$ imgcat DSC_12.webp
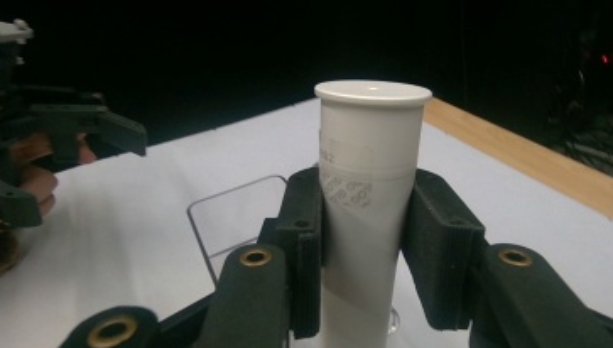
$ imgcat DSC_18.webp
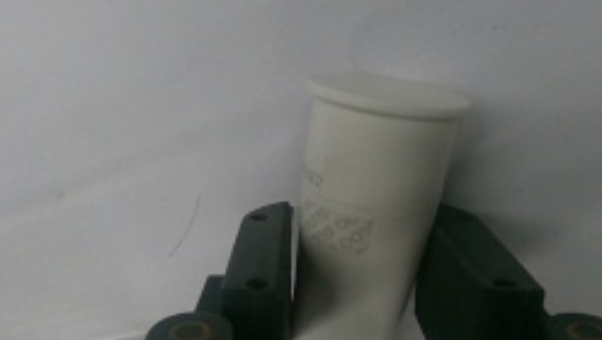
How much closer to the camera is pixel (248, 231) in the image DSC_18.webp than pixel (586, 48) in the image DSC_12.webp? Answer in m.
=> 1.461
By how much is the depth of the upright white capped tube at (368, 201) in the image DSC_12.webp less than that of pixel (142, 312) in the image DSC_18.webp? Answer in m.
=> 0.037
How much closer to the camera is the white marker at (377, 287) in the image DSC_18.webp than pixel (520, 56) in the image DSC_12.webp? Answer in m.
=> 1.306
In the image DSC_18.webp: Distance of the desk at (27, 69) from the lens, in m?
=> 0.115
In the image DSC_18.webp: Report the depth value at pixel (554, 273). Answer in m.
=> 0.100
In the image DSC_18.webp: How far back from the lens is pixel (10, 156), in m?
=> 0.121
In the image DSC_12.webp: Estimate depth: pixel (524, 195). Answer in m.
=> 0.356
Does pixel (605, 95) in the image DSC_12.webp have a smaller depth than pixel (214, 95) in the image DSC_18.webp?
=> nope
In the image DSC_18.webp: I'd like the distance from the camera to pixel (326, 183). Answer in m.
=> 0.074
